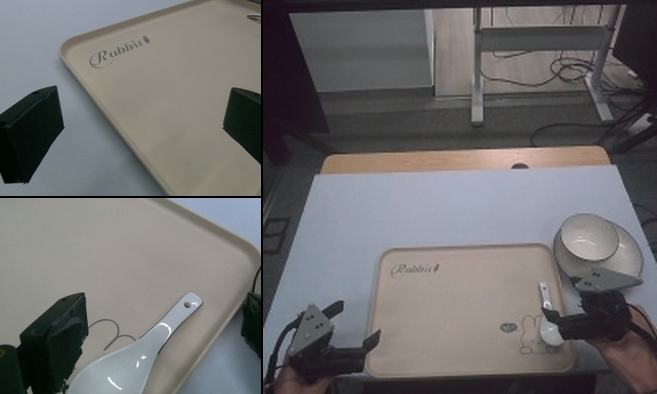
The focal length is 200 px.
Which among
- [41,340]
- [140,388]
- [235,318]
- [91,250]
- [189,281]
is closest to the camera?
[41,340]

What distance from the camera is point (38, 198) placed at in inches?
11.06

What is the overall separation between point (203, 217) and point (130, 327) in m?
0.161

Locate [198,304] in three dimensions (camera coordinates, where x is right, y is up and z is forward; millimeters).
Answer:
(62, -8, 177)

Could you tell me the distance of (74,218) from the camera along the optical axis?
25.5 cm

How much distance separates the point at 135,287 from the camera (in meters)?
0.197

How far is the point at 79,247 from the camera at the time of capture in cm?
22.9

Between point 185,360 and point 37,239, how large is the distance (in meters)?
0.209

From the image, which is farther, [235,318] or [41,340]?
[235,318]

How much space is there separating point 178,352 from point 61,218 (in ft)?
0.701

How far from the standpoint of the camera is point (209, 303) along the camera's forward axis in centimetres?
18.2

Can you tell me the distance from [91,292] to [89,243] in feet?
0.218

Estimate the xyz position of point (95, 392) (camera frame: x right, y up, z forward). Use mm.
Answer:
(-23, -65, 137)

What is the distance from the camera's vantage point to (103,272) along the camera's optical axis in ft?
0.684

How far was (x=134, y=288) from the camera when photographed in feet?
0.644

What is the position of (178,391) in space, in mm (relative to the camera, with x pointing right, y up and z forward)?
(36, -73, 149)

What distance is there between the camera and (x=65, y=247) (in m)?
0.230

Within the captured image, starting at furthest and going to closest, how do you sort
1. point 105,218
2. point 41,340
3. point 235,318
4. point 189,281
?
point 105,218 → point 189,281 → point 235,318 → point 41,340

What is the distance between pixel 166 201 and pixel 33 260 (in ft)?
0.576

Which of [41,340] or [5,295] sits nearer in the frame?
[41,340]

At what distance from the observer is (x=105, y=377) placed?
0.143m

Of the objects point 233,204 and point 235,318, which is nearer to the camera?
point 235,318

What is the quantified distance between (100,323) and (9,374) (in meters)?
0.124
